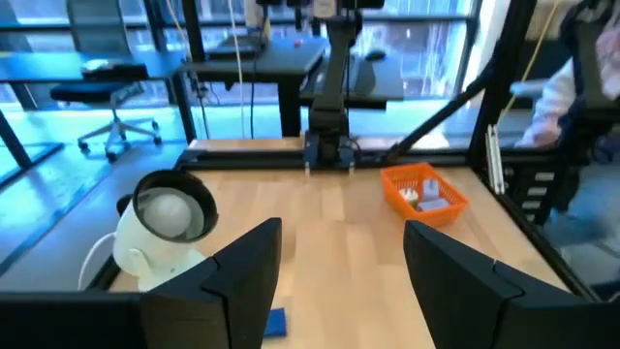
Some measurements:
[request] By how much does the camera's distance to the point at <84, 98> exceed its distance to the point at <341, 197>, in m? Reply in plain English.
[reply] About 1.61 metres further away.
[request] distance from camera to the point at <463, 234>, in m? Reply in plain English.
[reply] Approximately 0.58 metres.
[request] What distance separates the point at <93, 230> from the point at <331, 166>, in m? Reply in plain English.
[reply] It's about 1.77 metres.
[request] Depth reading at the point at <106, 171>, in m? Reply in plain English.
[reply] 2.40 metres from the camera.
